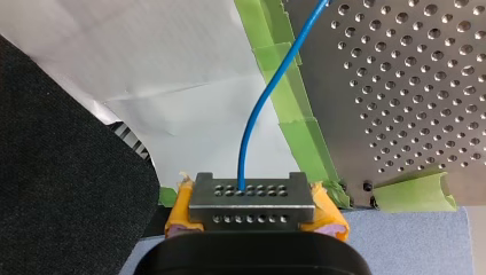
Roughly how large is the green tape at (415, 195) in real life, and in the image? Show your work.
Physical size ≈ 7.3 cm
Edge pixels: (374, 195), (442, 192)
Size in the image = sqrt((442 - 374)^2 + (195 - 192)^2) = 68 px
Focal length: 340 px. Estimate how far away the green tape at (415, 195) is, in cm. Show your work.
Depth = focal length * physical size / size in the image = 340 * 7.3 / 68 = 36.5 cm
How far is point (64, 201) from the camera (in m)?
0.472
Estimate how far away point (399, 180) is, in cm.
39.4
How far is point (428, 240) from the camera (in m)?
0.449
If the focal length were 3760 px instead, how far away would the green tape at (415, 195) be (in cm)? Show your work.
Depth = focal length * physical size / size in the image = 3760 * 7.3 / 68 = 403.6 cm
